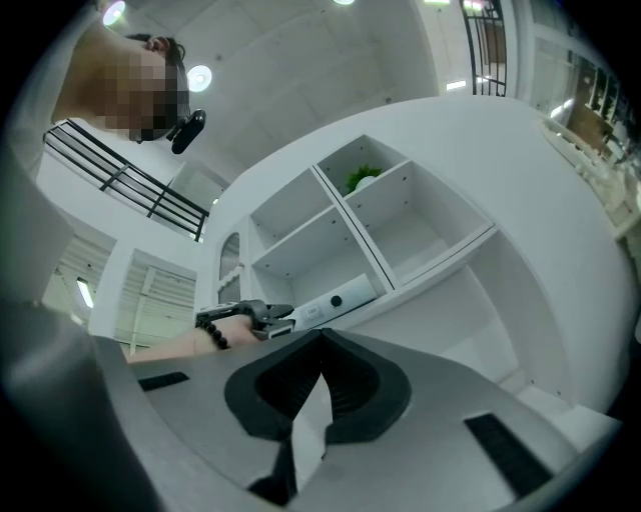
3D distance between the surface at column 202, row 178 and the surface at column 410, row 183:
4.71 m.
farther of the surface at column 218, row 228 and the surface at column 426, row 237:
The surface at column 218, row 228.
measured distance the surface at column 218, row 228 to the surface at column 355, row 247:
1.62 m.
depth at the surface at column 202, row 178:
3.15 m.
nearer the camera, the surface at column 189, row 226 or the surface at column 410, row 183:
The surface at column 410, row 183.
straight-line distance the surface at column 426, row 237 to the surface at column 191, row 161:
3.99 m.
